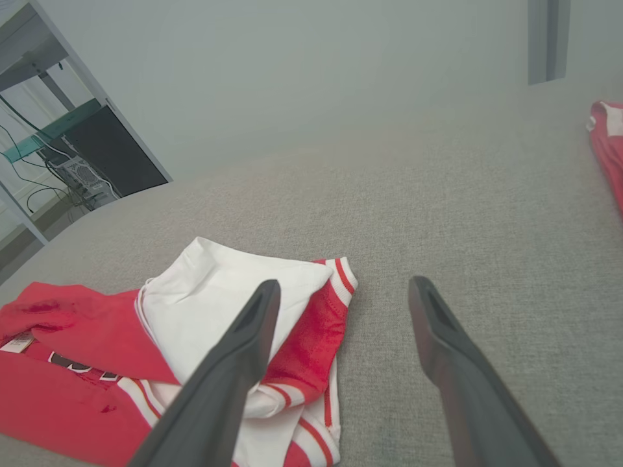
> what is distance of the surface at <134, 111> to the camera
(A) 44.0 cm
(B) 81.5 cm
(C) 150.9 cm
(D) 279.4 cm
B
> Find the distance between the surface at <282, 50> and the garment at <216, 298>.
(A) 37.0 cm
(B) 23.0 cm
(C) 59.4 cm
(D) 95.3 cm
C
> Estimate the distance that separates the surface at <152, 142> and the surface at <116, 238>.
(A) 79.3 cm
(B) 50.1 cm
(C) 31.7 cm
B
